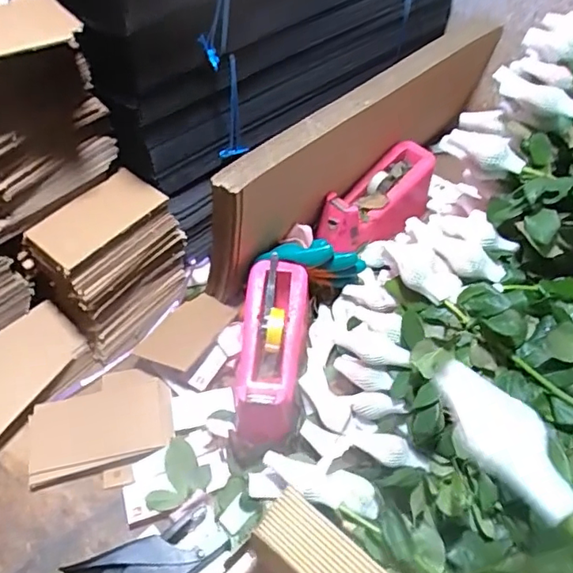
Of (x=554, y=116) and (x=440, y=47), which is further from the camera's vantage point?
(x=440, y=47)

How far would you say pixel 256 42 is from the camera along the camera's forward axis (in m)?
0.58

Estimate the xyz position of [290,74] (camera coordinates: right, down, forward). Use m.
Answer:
(0.005, -0.259, 0.647)

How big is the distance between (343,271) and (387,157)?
0.21 metres

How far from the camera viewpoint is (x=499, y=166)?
559 mm

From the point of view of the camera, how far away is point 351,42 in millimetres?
679

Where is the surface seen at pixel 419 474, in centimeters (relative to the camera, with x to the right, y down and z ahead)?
(12.8, 18.2, 51.2)

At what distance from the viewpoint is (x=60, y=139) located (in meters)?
0.58

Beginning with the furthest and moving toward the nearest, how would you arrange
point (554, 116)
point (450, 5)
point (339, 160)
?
1. point (450, 5)
2. point (339, 160)
3. point (554, 116)

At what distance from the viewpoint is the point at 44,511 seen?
549mm

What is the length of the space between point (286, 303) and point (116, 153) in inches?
10.53

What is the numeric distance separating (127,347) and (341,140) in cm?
36.4

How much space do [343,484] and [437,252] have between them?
263 mm

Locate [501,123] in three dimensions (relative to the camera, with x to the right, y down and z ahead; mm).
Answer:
(249, -190, 613)

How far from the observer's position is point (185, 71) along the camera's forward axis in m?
0.55

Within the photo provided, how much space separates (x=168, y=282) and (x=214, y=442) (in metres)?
0.22

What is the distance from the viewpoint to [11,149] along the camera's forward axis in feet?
1.71

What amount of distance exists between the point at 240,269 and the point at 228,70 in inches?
8.72

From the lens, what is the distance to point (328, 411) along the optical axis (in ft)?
1.91

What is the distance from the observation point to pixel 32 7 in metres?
0.53

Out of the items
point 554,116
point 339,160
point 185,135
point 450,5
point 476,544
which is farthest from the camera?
point 450,5

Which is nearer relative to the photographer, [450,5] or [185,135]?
[185,135]

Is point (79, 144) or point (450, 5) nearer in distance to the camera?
point (79, 144)
